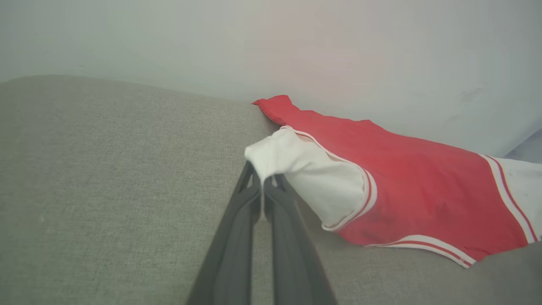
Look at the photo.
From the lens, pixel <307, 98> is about 59.0 centimeters away.
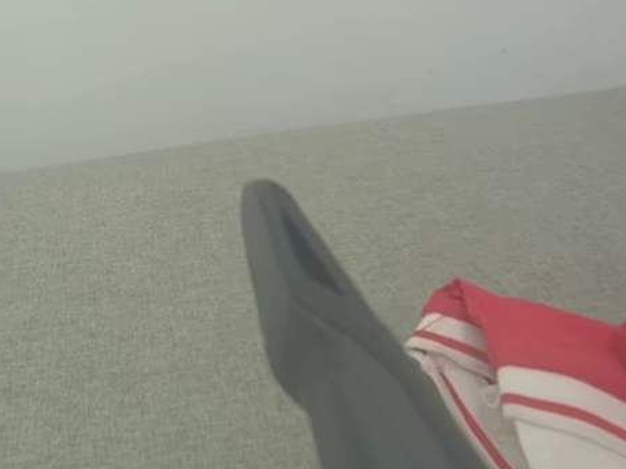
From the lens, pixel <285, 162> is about 44.9 centimeters away.
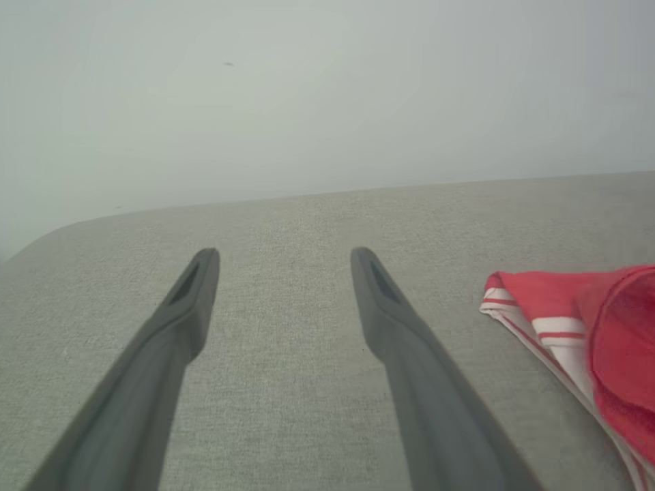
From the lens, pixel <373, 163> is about 60.7 centimeters away.
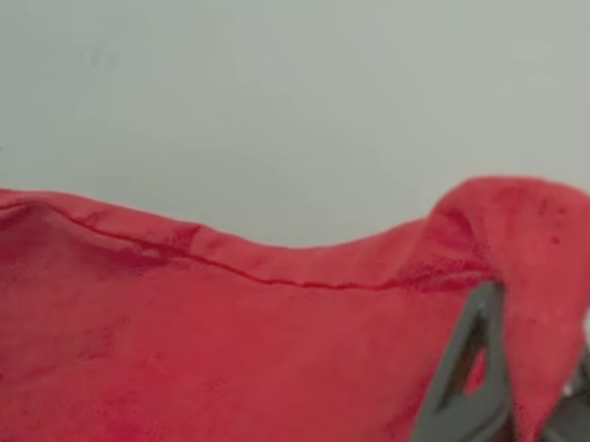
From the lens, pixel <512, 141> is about 39.5 centimeters away.
